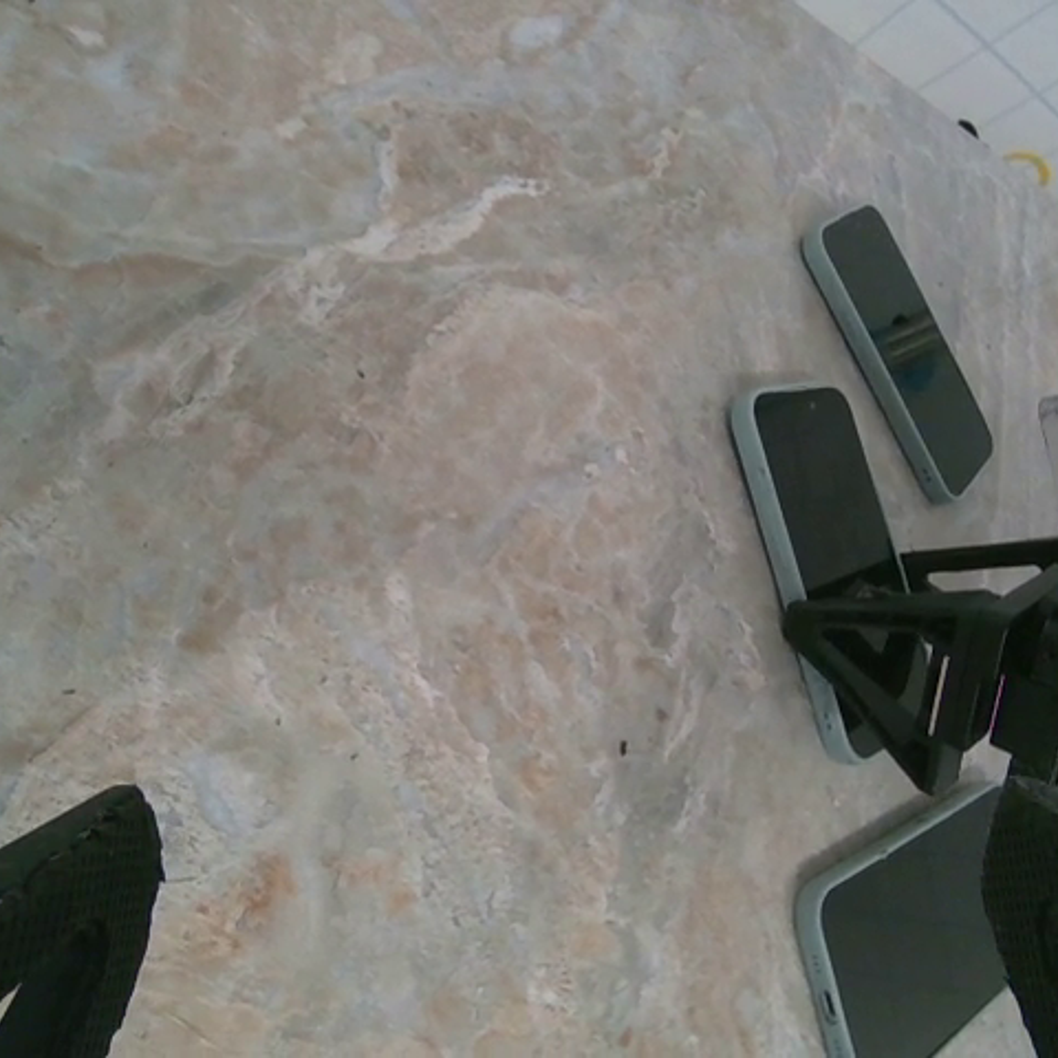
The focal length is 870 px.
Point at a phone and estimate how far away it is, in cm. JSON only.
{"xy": [854, 254], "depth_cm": 41.4}
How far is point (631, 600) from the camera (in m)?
0.286
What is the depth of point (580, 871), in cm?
24.8
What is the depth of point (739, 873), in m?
0.285
